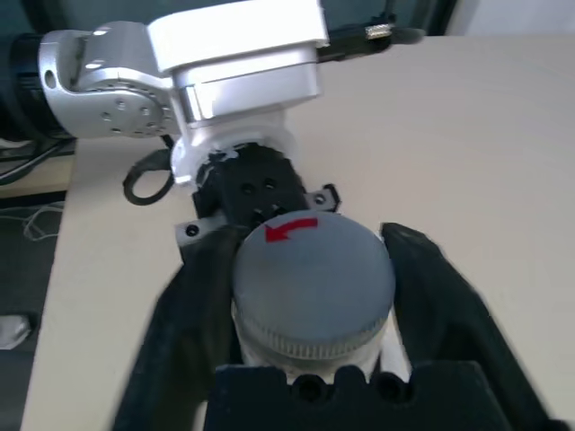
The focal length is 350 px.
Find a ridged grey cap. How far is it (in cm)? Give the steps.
Position in the image: (314, 282)
Endpoints: (235, 278), (394, 292)
Span in pixels = √((394 - 235)² + (292 - 278)²) = 160 px
True span ≈ 4.5 cm
Depth = focal length × true span / span in pixels = 350 × 4.5 / 160 = 9.8 cm
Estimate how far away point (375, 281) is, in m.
0.099
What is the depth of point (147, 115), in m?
0.175
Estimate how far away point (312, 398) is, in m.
0.063
